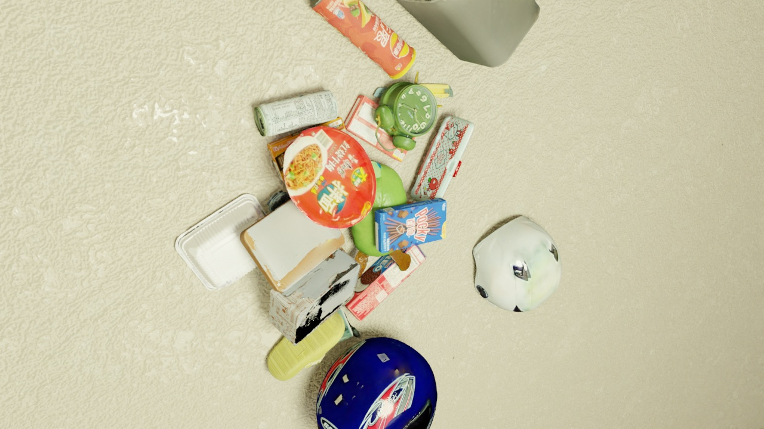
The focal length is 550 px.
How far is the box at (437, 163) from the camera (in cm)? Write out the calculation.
Edge pixels: (461, 118), (423, 200)
Physical size ~ 19.6 cm
Apparent size = sqrt((461 - 423)**2 + (200 - 118)**2) = 90 px
Distance = focal length * physical size / apparent size = 550 * 19.6 / 90 = 119.8 cm
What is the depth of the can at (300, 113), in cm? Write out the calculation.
Edge pixels: (255, 122), (336, 104)
Physical size ~ 15.4 cm
Apparent size = sqrt((336 - 255)**2 + (122 - 104)**2) = 83 px
Distance = focal length * physical size / apparent size = 550 * 15.4 / 83 = 102.0 cm
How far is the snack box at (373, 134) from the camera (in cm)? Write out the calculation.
Edge pixels: (347, 114), (407, 151)
Physical size ~ 14.4 cm
Apparent size = sqrt((407 - 347)**2 + (151 - 114)**2) = 70 px
Distance = focal length * physical size / apparent size = 550 * 14.4 / 70 = 113.1 cm
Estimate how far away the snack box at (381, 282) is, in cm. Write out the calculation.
Edge pixels: (348, 310), (416, 245)
Physical size ~ 21.0 cm
Apparent size = sqrt((416 - 348)**2 + (310 - 245)**2) = 94 px
Distance = focal length * physical size / apparent size = 550 * 21.0 / 94 = 122.9 cm
